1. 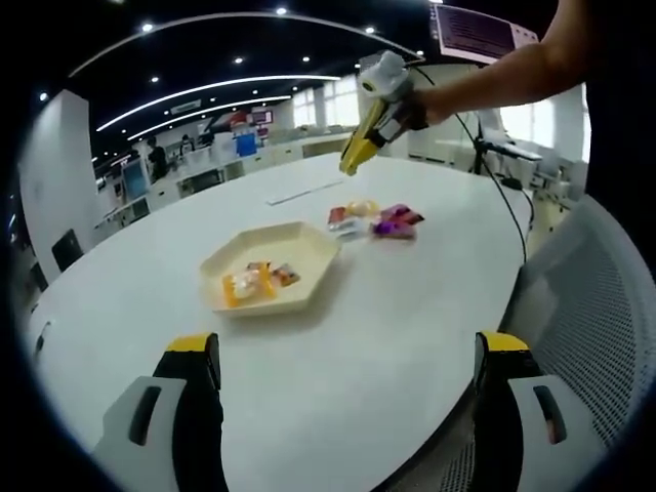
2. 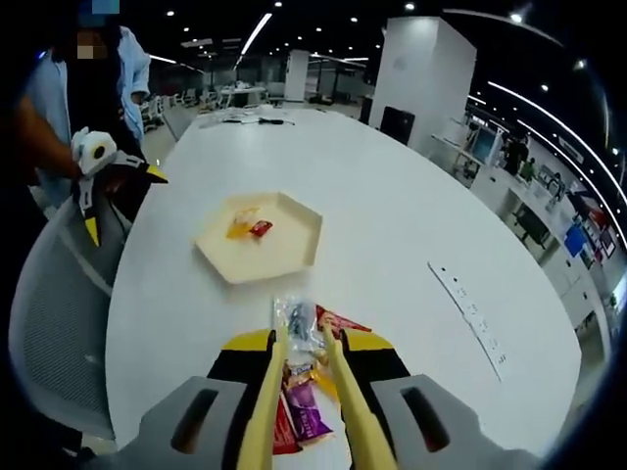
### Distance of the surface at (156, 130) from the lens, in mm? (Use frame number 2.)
3809 mm

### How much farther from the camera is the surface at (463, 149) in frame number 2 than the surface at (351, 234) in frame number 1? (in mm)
1342 mm

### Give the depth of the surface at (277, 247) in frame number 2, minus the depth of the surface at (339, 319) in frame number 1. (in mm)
102 mm

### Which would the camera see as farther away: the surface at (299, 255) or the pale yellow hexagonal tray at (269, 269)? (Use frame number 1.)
The surface at (299, 255)

